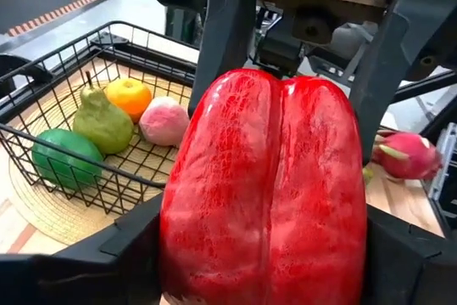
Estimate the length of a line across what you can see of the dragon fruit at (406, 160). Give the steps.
Real span ≈ 8.6 cm
Endpoints: (405, 178), (409, 132)
Apparent span = √((409 - 405)² + (178 - 132)²) = 46 px
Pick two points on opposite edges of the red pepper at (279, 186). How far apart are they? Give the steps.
Real span ≈ 5.8 cm
Endpoints: (167, 186), (363, 186)
Apparent span = 363 - 167 = 196 px
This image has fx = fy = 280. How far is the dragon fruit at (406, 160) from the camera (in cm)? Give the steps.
Distance = focal length × real span / apparent span = 280 × 8.6 / 46 = 52.3 cm
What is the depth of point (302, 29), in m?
0.148
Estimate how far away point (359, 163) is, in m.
0.084
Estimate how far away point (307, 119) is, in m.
0.083
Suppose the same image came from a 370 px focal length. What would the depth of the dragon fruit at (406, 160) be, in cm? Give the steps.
Distance = focal length × real span / apparent span = 370 × 8.6 / 46 = 69.2 cm
